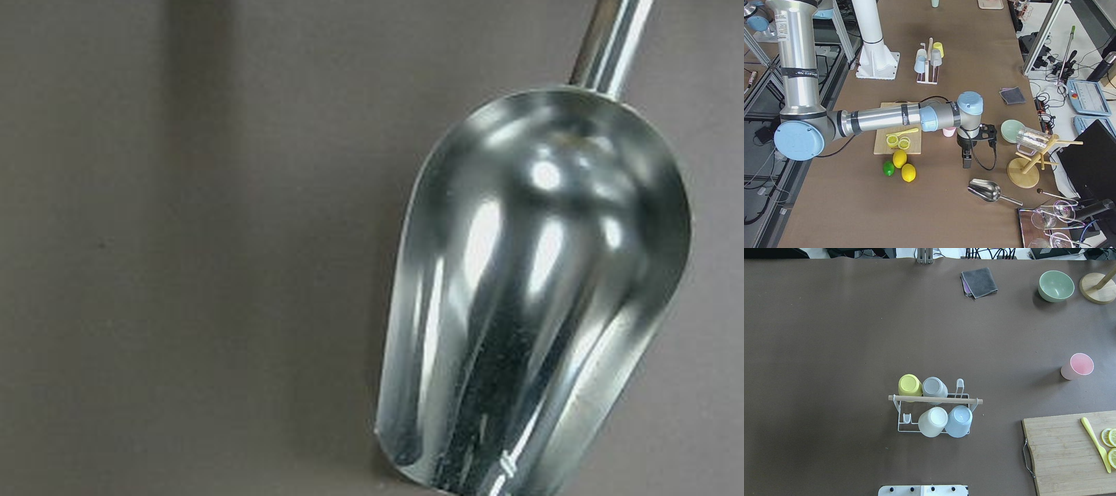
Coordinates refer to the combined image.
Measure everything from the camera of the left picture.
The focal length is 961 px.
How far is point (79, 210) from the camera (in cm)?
34.6
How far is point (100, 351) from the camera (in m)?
0.343
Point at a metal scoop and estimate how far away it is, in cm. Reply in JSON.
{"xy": [537, 301], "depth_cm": 33.3}
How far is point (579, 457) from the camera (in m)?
0.341
